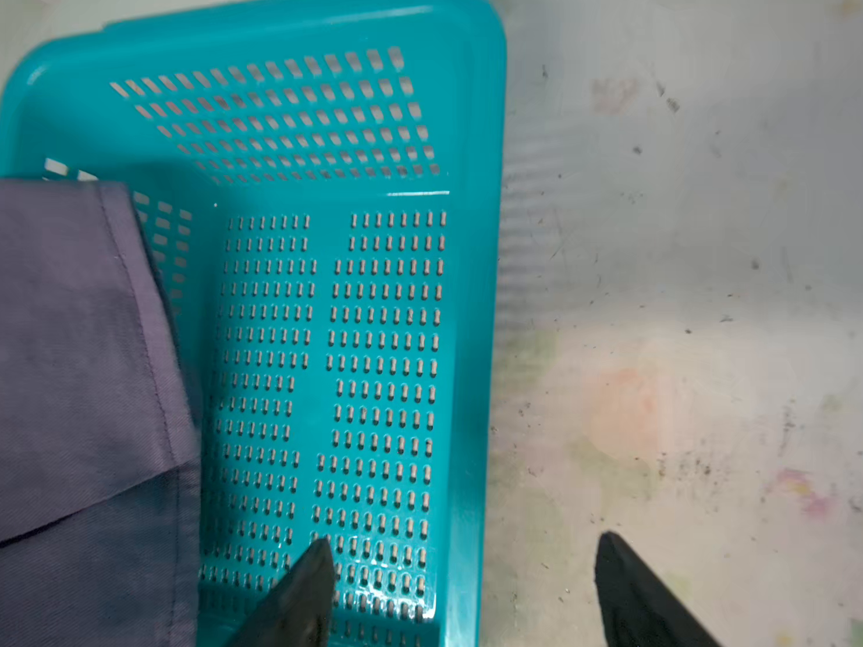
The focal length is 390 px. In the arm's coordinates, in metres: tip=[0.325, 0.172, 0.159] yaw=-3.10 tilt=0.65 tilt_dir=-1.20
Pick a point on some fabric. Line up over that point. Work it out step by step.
Fabric: pixel (46, 438)
Going straight down, the gripper lands at: (485, 502)
Offset right in the image ≈ -0.219 m
Offset up in the image ≈ 0.016 m
Image right, in the arm's axes = (cos(yaw), sin(yaw)) = (cos(-3.10), sin(-3.10)) = (-0.999, -0.042)
Image up, in the arm's axes = (-sin(yaw), cos(yaw)) = (0.042, -0.999)
Move = offset right · image right + offset up · image up = -0.219 · (-0.999, -0.042) + 0.016 · (0.042, -0.999) = (0.219, -0.007) m
New position = tip + move = (0.325, 0.172) + (0.219, -0.007) = (0.544, 0.165) m
Length of the move = √(0.219² + (-0.007)²) = 0.219 m
Lined up already (within 0.02 m)? 0.219 ≥ 0.02, so no
